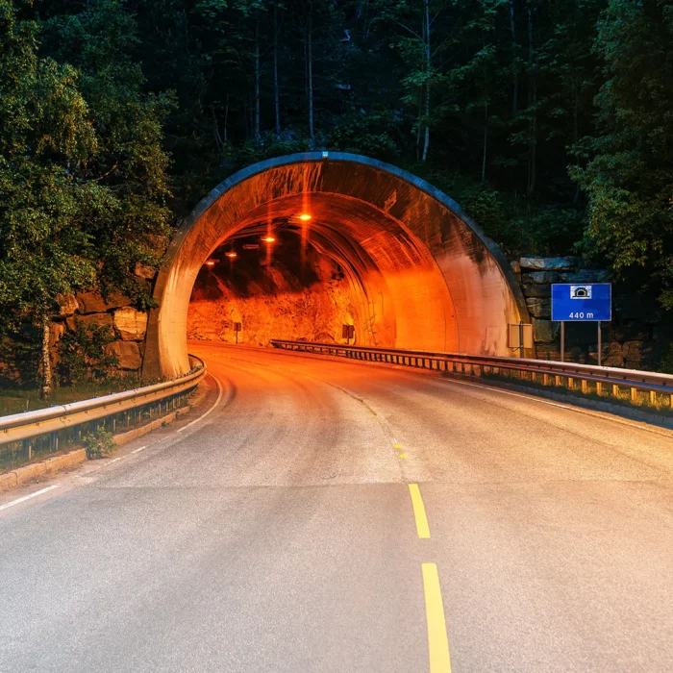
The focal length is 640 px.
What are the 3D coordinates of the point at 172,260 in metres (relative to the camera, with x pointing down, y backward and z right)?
(-2.62, -22.00, -5.61)

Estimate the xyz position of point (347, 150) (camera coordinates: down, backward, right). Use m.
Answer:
(-8.12, -28.03, 0.48)

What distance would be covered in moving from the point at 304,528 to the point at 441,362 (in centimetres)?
2670

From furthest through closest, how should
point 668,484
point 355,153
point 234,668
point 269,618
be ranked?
point 355,153 > point 668,484 > point 269,618 > point 234,668

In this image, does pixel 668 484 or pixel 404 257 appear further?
pixel 404 257

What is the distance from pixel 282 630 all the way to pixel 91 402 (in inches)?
301

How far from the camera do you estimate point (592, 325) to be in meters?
26.8

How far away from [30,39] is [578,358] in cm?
2254

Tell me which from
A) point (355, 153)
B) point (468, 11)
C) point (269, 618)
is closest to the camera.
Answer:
point (269, 618)

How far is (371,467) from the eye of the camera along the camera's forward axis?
29.5ft

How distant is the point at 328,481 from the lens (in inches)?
321

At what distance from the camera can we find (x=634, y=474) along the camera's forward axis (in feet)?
27.0

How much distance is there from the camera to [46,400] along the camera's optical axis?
50.5ft

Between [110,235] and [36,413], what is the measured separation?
9462mm

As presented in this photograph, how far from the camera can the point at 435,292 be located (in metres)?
30.8

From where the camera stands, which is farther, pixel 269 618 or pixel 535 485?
pixel 535 485

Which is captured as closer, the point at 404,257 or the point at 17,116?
the point at 17,116

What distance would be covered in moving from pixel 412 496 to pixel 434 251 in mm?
22819

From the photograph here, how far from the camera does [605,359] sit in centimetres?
2664

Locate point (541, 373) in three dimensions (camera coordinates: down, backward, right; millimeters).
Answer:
(1274, -22109, 7065)

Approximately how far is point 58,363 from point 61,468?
10.9 meters

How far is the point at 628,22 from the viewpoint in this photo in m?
20.5

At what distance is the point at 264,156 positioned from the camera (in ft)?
83.8
